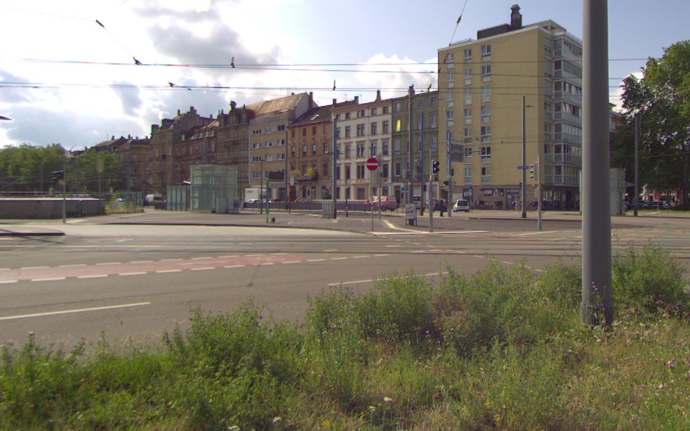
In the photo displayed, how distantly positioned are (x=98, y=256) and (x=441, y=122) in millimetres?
65060

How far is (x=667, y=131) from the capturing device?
197 feet

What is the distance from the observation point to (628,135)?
2370 inches

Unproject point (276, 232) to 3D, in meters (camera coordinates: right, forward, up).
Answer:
(-2.70, 20.15, -0.64)

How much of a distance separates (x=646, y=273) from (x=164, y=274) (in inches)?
322

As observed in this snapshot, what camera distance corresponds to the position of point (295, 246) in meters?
14.8

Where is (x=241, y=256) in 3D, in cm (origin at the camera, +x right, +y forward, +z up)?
(-247, 1240, -94)

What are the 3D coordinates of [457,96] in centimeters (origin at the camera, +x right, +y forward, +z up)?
(1620, 7048, 1637)

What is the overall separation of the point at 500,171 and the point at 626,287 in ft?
205

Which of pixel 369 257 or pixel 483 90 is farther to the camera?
pixel 483 90

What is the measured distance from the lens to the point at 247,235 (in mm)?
19060

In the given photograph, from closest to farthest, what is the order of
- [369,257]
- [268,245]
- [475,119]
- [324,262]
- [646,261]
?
[646,261] < [324,262] < [369,257] < [268,245] < [475,119]

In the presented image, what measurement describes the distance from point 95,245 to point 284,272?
27.2 ft

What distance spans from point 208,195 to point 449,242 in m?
33.7

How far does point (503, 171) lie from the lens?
65.7 metres

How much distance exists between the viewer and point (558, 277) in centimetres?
648

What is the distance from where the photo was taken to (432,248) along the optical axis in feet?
46.4

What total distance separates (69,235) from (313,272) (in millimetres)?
13231

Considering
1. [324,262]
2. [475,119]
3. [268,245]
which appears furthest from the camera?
[475,119]

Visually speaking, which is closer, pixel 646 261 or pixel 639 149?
pixel 646 261

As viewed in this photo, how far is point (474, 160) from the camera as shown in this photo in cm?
6886

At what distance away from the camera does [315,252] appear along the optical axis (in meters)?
13.4
